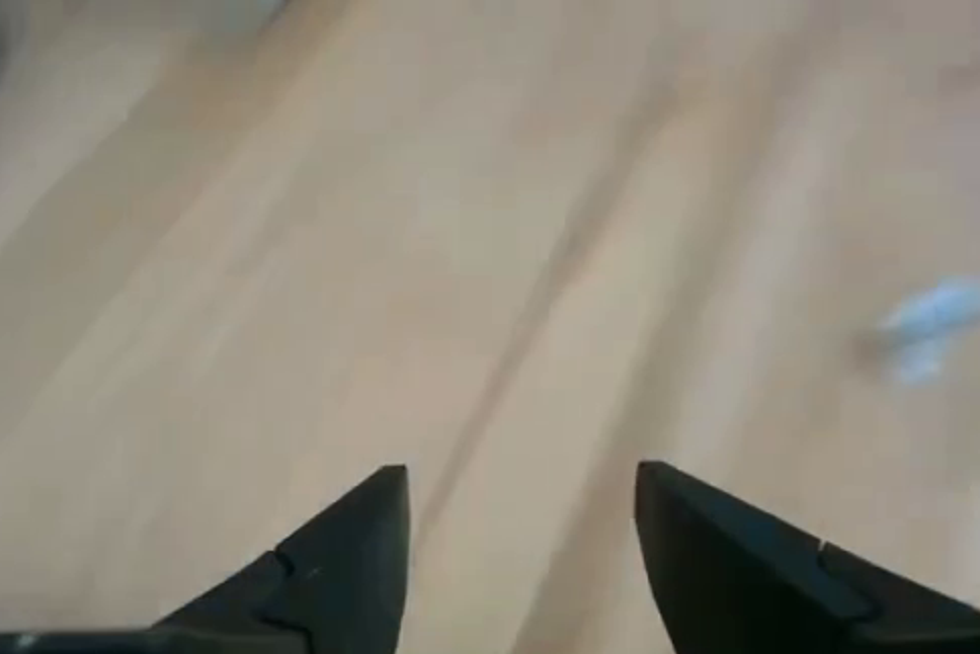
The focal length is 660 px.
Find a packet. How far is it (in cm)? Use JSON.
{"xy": [928, 320], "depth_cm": 27.2}
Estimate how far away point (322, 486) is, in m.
0.22
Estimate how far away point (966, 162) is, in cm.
30.7
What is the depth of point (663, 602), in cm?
9.6
